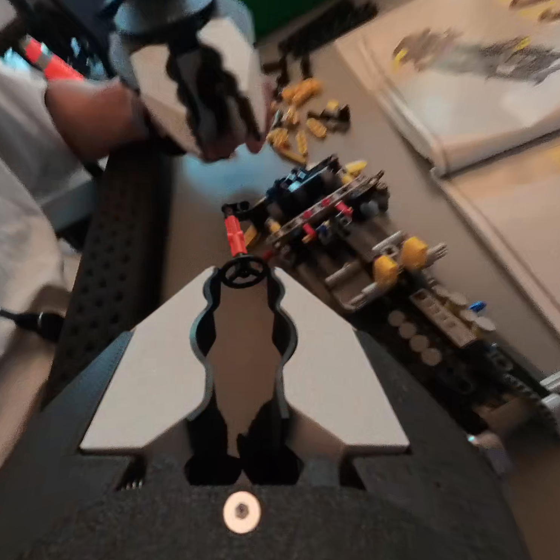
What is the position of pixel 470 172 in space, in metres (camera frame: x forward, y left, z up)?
(0.239, -0.132, 0.075)

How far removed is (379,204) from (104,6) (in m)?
1.201

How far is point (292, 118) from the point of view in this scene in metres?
0.334

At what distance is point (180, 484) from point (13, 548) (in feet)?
0.088

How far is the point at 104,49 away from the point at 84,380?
4.653 ft

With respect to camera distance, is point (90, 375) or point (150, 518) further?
point (90, 375)

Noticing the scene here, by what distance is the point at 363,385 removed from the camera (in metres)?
0.078

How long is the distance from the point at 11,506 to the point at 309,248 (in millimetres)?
210

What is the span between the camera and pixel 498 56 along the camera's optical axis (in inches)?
11.24

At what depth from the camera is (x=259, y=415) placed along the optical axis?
191 mm

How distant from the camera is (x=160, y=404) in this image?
6.7 cm

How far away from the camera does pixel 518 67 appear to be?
0.267 m

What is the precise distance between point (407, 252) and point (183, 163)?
0.312 metres

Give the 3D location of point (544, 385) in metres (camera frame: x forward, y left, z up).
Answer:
(0.150, -0.119, -0.049)

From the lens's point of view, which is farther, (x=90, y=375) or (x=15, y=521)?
(x=90, y=375)

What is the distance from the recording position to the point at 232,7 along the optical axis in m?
0.217

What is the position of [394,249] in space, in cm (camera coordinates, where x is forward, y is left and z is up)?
(16.1, -5.5, 1.4)

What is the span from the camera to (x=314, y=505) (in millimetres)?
49

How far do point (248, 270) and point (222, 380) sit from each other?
0.109m

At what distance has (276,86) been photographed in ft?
1.291
